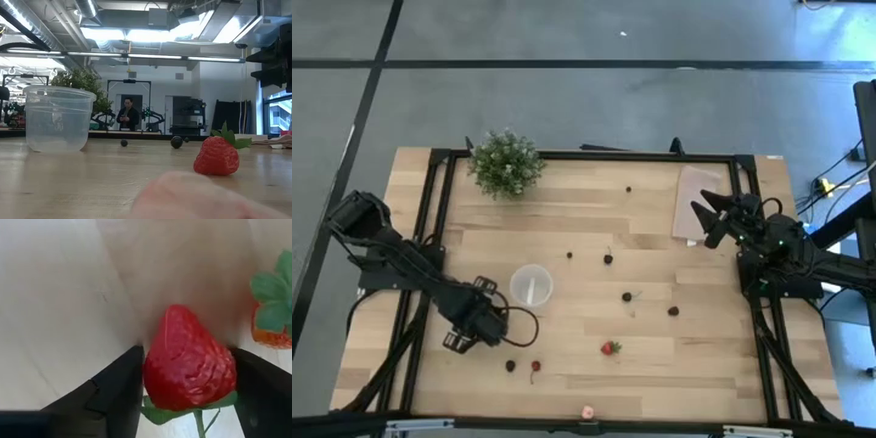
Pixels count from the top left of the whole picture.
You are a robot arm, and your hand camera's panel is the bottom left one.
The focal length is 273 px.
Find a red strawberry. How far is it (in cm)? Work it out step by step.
Position in the image: (187, 362)
Edge pixels: (154, 338), (215, 401)
Size in pixels = sqrt((215 - 154)^2 + (401 - 338)^2) = 88 px
True size: about 2.8 cm
Distance from the camera = focal length * true size / size in pixels = 273 * 2.8 / 88 = 8.7 cm
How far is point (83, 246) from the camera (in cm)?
8.8
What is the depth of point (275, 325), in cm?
8.0
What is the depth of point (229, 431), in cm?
12.2
